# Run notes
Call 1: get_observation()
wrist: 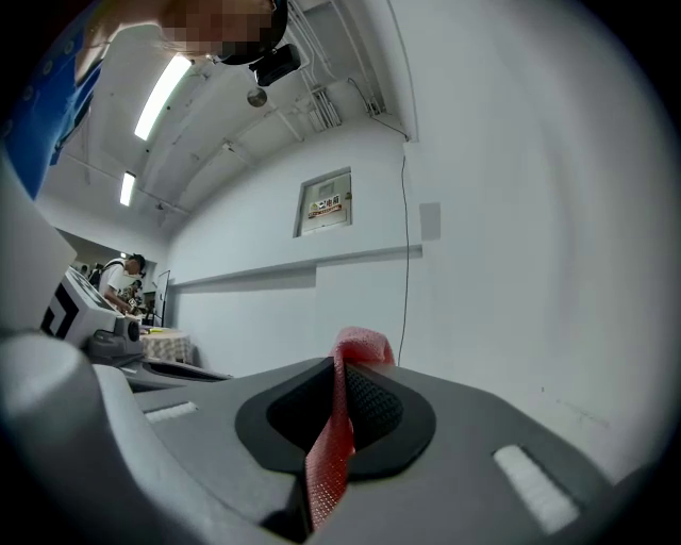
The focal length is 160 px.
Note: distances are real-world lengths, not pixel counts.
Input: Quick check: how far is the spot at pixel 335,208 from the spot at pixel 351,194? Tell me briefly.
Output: About 15.1 cm.
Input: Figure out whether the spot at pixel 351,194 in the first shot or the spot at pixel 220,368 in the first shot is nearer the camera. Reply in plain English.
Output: Looks like the spot at pixel 351,194 in the first shot.
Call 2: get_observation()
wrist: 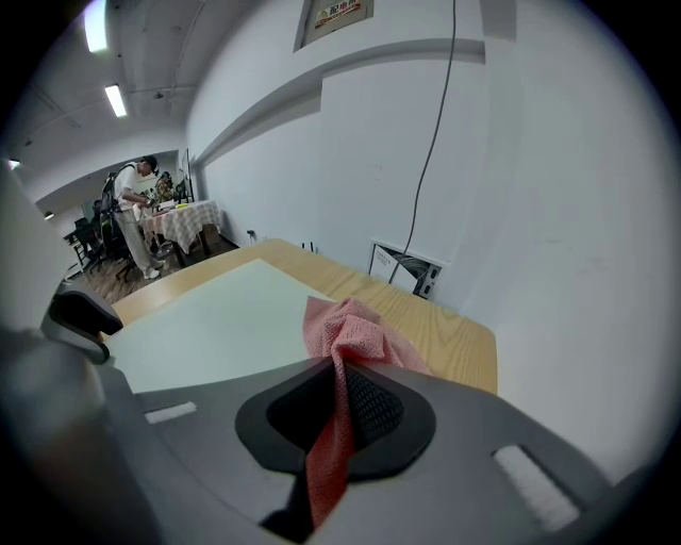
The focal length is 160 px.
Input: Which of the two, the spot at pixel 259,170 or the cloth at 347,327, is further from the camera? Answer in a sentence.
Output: The spot at pixel 259,170 is further.
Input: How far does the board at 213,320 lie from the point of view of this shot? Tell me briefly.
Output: 12.9 cm or so.
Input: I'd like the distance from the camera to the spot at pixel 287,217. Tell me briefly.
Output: About 101.8 cm from the camera.
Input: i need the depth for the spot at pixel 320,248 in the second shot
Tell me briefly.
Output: 91.8 cm or so.
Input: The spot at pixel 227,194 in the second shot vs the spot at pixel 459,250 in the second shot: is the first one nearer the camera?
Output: no
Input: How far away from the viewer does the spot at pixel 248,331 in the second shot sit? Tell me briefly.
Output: About 12.6 cm.
